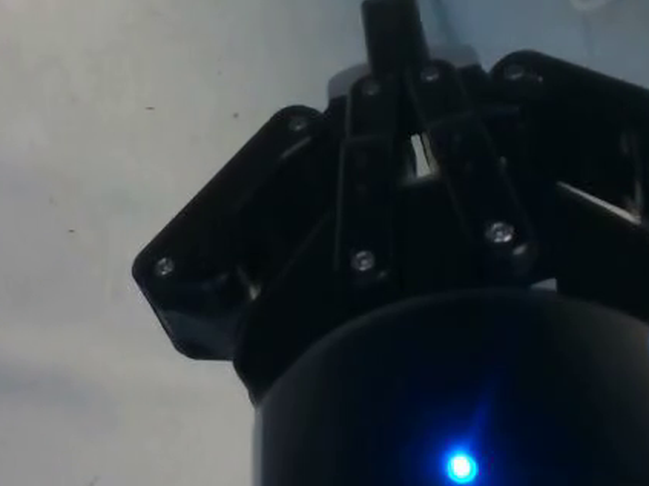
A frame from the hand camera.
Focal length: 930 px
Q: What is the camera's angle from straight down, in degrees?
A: 40
